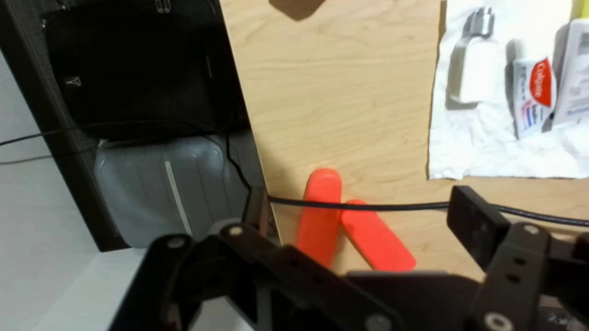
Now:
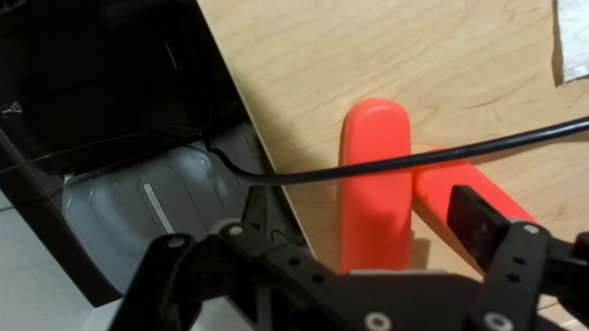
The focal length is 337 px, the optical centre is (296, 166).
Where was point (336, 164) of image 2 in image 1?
[301, 198]
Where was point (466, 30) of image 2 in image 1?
[381, 143]
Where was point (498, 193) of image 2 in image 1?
[384, 230]
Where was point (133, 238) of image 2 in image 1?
[147, 202]
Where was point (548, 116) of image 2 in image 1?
[421, 194]
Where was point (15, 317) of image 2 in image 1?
[41, 247]
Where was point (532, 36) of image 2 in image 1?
[415, 152]
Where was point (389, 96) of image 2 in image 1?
[336, 168]
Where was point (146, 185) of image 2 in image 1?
[167, 162]
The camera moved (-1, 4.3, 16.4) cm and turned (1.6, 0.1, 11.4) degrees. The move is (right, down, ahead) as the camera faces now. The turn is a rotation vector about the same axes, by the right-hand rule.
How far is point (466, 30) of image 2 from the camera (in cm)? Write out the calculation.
Match in image 1: (381, 143)
Lens distortion: small
Corrected for the turn = (381, 143) rotated by (-1.6, -0.1, -11.4) degrees = (375, 136)
Shift in y = 136 - 30 = 106 px
Pixels from centre = 136 - 166 = -30 px
Depth = (focal length * move down - pixels from centre * move ahead) / shift = (337 * 4.3 - (-30) * 16.4) / 106 = (1449.1 - (-492)) / 106 = 1941.1 / 106 = 18.3 cm
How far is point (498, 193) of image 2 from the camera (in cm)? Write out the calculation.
Match in image 1: (384, 230)
Lens distortion: small
Corrected for the turn = (384, 230) rotated by (-1.6, -0.1, -11.4) degrees = (396, 221)
Shift in x = 396 - 498 = -102 px
Pixels from centre = 396 - 296 = 100 px
Depth = (focal length * move right - pixels from centre * move ahead) / shift = (337 * (-1) - 100 * 16.4) / (-102) = (-337 - 1640) / (-102) = -1977 / (-102) = 19.4 cm
